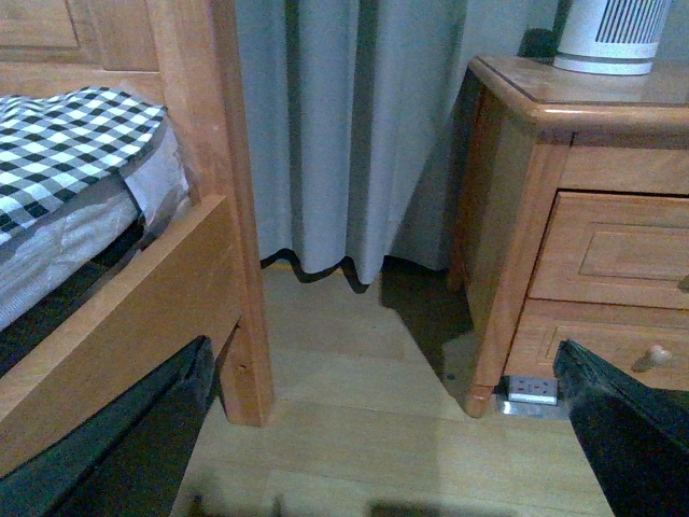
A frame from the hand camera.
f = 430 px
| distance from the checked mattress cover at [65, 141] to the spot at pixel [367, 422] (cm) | 56.0 |
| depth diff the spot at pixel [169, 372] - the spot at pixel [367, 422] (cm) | -59.9 |
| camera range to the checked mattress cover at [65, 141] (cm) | 31.8 |
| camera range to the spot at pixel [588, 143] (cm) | 43.3 |
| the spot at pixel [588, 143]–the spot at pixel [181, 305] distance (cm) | 42.4 |
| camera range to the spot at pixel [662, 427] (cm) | 7.2 |
